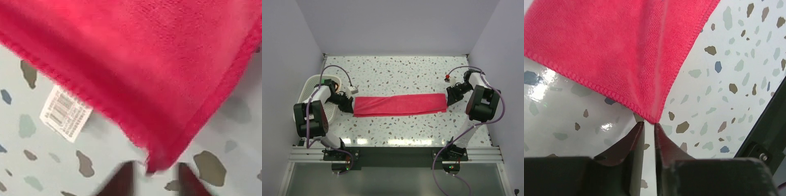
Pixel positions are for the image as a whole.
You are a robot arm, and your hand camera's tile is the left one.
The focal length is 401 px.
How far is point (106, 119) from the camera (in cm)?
21.0
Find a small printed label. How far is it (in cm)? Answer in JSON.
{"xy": [66, 114], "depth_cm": 22.0}
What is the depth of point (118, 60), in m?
0.162
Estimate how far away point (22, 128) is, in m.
0.245
